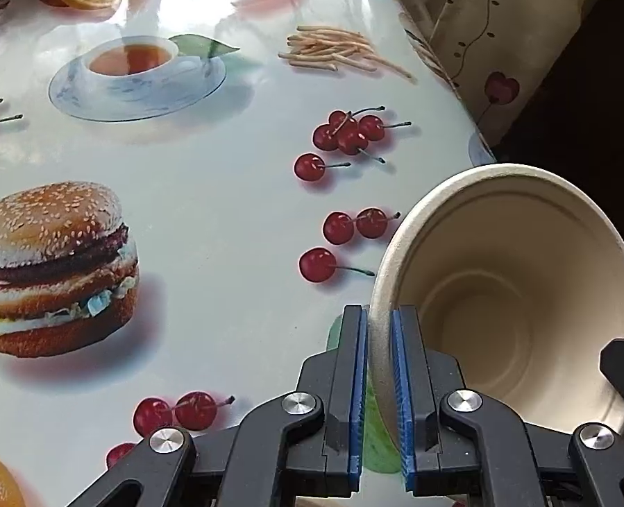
**Question:** Is pixel 83,345 out past 100 millimetres from the camera? Answer yes or no.
**Answer:** Yes.

**Question:** I'd like the distance from the camera to pixel 87,326. Use mm.
**Answer:** 177 millimetres.

**Question:** Estimate depth: pixel 266,313. Use mm.
**Answer:** 208 millimetres.

